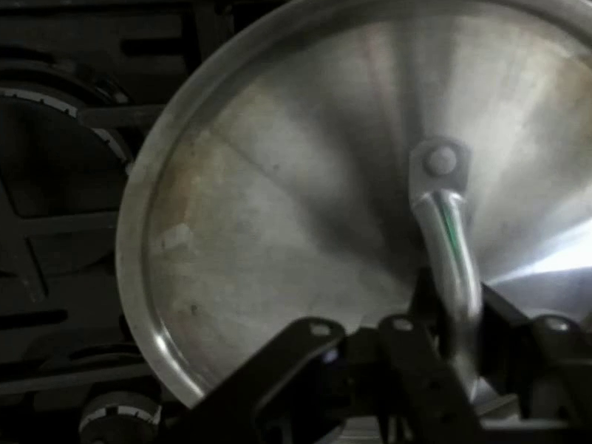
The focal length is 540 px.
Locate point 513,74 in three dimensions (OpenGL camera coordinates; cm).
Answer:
(6.0, 4.1, -14.7)

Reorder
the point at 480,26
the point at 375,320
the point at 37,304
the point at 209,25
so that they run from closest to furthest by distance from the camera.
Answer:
the point at 480,26 < the point at 375,320 < the point at 209,25 < the point at 37,304

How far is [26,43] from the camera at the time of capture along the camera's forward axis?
254mm

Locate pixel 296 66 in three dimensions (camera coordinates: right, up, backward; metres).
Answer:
(0.000, 0.042, -0.150)

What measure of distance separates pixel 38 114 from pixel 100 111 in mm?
34

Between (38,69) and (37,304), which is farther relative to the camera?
(37,304)

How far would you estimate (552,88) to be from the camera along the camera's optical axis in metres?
0.149

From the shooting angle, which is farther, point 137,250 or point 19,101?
point 19,101

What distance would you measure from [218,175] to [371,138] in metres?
0.047

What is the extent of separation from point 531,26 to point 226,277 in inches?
4.52

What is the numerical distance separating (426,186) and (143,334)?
98mm

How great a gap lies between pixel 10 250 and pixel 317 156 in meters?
0.187

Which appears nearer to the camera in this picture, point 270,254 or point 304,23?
point 304,23

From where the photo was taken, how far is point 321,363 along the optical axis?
11.2 cm

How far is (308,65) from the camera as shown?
0.491 ft

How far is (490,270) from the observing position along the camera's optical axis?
0.163 metres

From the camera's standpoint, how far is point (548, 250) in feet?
0.540

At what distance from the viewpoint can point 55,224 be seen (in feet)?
0.885

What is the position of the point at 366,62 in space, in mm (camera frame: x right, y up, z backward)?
(19, 44, -148)

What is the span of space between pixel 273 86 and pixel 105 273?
0.642 feet

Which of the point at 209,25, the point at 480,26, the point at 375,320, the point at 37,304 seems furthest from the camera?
the point at 37,304

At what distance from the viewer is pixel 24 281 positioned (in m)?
0.285

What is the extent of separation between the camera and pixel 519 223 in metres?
0.160
